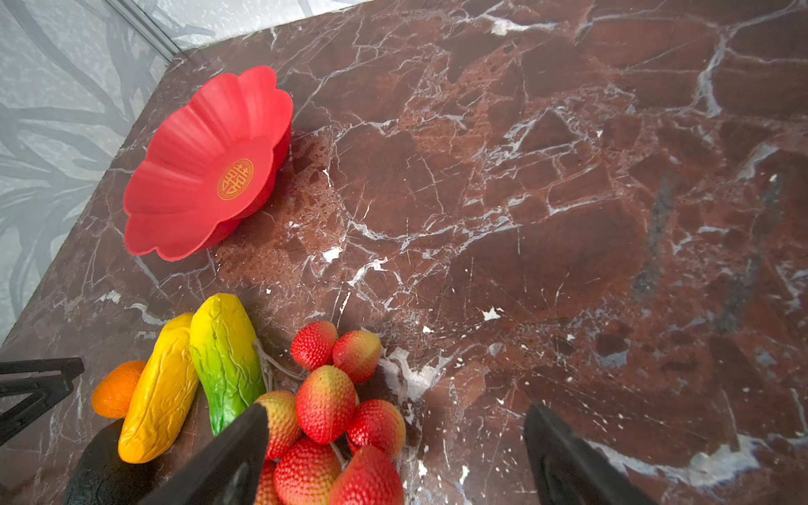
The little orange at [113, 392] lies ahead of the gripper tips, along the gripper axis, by 0.12 m.
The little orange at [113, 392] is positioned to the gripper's left.
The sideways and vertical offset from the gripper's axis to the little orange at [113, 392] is 0.26 m to the left and 0.14 m down.
